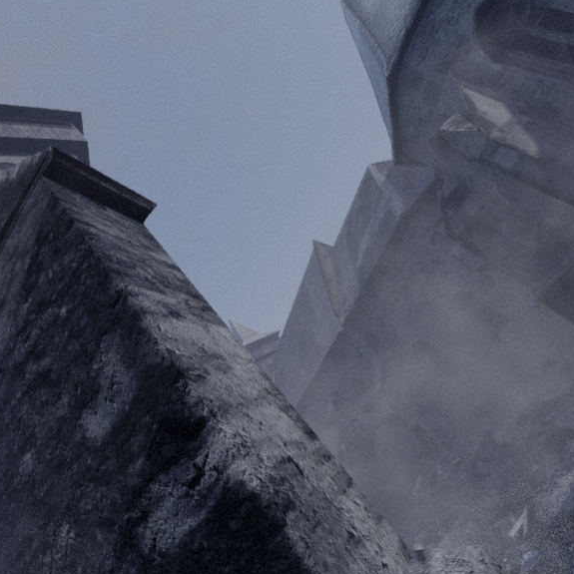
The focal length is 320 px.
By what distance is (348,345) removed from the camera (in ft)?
52.6

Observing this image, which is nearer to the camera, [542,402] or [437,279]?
[542,402]

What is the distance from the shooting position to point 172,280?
171 cm

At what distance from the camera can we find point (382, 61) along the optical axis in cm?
777

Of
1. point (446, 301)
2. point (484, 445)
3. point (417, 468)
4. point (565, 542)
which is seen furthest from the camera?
point (417, 468)

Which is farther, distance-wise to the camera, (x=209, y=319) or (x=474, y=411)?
(x=474, y=411)

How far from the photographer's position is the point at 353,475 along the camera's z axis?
11860 mm

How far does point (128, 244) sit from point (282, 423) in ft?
3.99

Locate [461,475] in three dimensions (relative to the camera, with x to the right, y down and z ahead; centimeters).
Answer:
(534, 577, 959)

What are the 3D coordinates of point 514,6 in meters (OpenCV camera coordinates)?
(4.18, -5.14, 5.89)

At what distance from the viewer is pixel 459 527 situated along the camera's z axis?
7.65 m

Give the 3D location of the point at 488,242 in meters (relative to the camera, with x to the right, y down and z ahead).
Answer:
(5.13, -1.13, 8.08)

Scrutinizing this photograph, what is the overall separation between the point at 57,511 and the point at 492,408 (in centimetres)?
1432

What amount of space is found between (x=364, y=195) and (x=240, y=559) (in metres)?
17.3

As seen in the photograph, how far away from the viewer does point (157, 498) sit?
1.02 m

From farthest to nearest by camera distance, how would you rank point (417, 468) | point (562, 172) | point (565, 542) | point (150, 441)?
point (417, 468), point (562, 172), point (565, 542), point (150, 441)

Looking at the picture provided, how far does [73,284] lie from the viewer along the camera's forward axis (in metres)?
1.40

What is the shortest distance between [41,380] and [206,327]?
0.72 metres

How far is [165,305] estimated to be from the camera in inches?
55.0

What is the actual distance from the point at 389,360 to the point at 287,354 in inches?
430

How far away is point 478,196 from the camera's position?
824 centimetres

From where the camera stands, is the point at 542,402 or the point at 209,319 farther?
the point at 542,402

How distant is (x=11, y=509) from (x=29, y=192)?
1.52m
